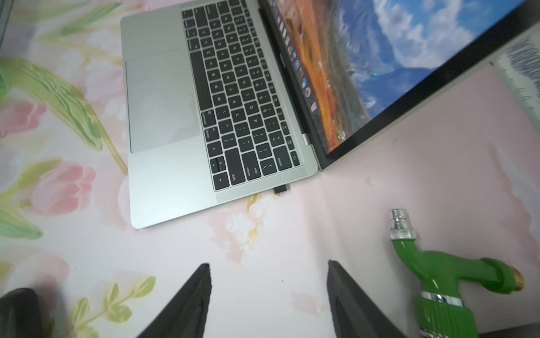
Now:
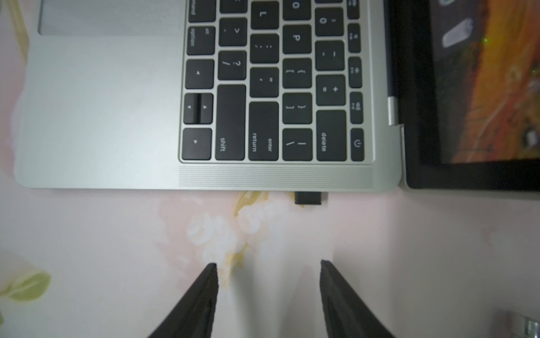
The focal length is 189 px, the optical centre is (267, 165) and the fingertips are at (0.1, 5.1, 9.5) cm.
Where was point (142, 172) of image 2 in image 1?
[197, 202]
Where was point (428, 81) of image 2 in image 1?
[314, 125]
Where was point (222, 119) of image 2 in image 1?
[230, 166]
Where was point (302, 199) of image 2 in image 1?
[277, 191]
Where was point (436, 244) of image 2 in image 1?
[347, 192]
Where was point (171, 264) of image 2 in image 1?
[221, 247]
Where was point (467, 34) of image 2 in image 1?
[316, 107]
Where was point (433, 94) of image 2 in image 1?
[316, 129]
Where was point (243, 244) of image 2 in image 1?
[255, 223]
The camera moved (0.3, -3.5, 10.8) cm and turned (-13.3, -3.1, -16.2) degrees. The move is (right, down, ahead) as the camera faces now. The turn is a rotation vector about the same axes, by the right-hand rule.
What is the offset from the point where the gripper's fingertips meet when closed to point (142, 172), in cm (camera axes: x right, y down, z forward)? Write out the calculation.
In image 1: (197, 202)
Lens distortion: small
Without the rotation = (197, 202) rotated by (13.3, 3.1, 16.2) degrees = (208, 139)
Parallax in x = 208 - 142 = 66 px
Pixels from centre = 208 - 267 = -59 px
Depth = (focal length · move right - pixels from centre · move ahead) / parallax = (189 · 0.3 - (-59) · 10.8) / 66 = (56.7 - (-637.2)) / 66 = 693.9 / 66 = 10.5 cm
Right of the camera = (x - centre x) · depth / focal length = (142 - 267) · 10.5 / 189 = -6.9 cm
Down from the camera = (y - centre y) · depth / focal length = (172 - 165) · 10.5 / 189 = 0.4 cm
Offset = (right, down, depth) - fingertips = (-6.9, 0.4, 10.5) - (0.1, 5.1, 9.5) = (-7.0, -4.7, 1.0) cm
Between the fingers? no
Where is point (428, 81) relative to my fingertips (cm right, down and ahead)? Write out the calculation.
In image 1: (314, 125)
Lens distortion: small
Without the rotation = (314, 125) rotated by (13.3, 3.1, 16.2) degrees = (346, 94)
Parallax in x = 346 - 428 = -82 px
Pixels from centre = 346 - 267 = 79 px
Depth = (focal length · move right - pixels from centre · move ahead) / parallax = (189 · 0.3 - 79 · 10.8) / (-82) = (56.7 - 853.2) / (-82) = -796.5 / (-82) = 9.7 cm
Right of the camera ≈ 8.3 cm
Down from the camera ≈ -4.0 cm
Offset = (right, down, depth) - fingertips = (8.3, -4.0, 9.7) - (0.1, 5.1, 9.5) = (8.2, -9.1, 0.2) cm
Between the fingers? no
